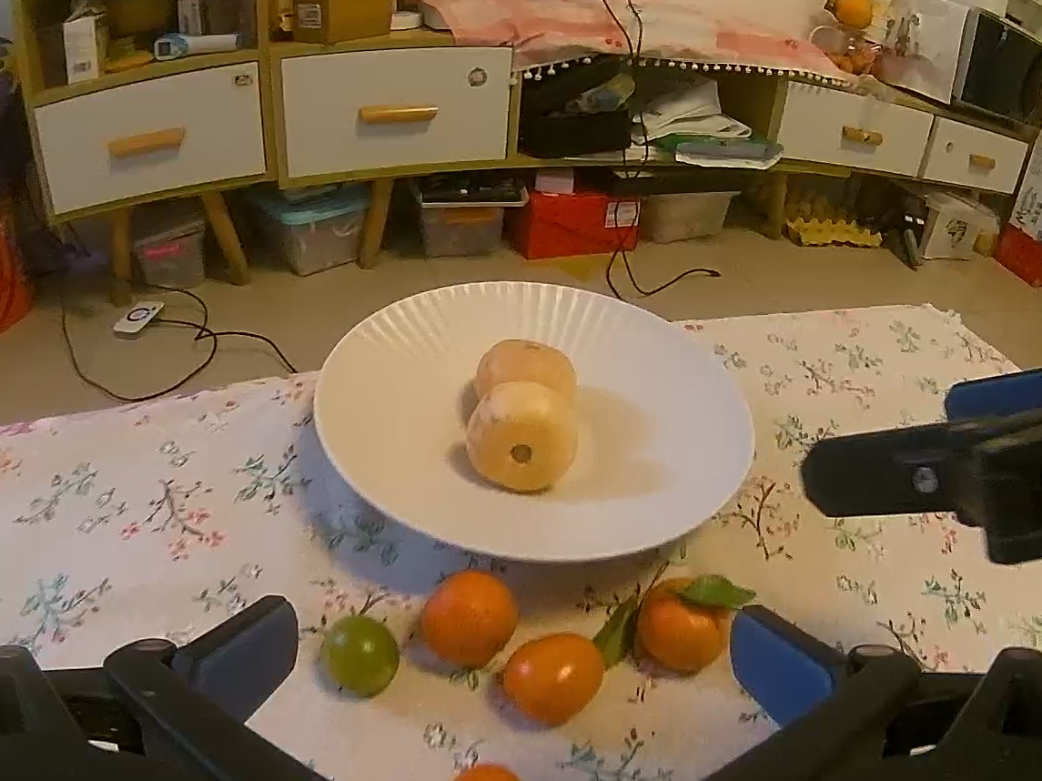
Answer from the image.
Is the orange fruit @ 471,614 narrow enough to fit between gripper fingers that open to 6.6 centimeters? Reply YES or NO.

YES.

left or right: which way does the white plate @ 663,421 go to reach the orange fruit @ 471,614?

Left.

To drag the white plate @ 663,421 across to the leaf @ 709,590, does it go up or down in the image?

Down.

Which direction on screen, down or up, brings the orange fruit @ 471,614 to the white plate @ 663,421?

Up.

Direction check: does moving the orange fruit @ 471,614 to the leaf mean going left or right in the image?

Right.

